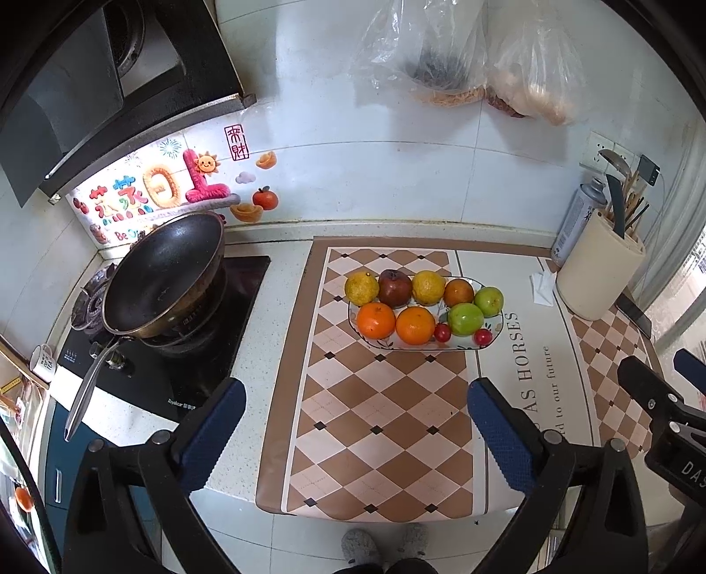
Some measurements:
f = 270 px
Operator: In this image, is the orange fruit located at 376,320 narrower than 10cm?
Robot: Yes
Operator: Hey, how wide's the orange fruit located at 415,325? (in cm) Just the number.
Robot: 6.2
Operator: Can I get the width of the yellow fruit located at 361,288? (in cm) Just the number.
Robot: 5.4
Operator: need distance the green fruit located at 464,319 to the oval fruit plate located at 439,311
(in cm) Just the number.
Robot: 7.1
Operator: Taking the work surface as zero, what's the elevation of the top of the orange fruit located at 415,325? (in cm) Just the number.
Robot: 5.8
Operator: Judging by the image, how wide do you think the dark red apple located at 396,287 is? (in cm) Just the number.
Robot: 5.4
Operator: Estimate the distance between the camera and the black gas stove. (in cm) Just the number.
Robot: 40.7
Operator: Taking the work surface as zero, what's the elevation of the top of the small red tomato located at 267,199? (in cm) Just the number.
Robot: 13.4
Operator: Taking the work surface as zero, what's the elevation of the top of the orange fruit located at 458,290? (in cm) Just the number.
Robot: 5.9
